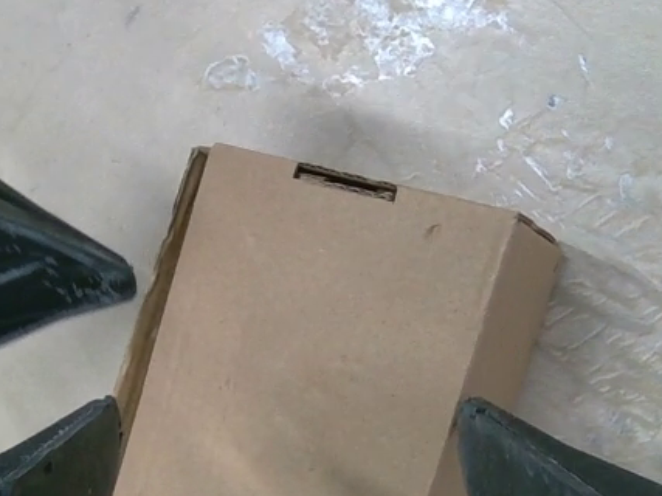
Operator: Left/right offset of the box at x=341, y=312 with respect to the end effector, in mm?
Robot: 13 mm to the right
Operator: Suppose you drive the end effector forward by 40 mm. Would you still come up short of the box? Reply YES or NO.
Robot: NO
